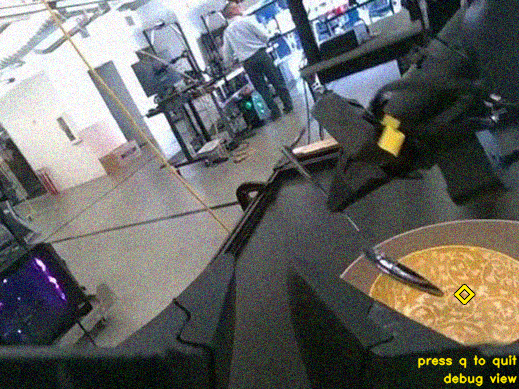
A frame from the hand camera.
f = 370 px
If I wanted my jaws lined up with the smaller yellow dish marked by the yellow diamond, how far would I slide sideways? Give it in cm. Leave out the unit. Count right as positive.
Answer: +19.1
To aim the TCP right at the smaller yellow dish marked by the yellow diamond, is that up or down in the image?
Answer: down
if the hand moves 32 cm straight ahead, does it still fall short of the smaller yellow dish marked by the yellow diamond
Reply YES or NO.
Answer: NO
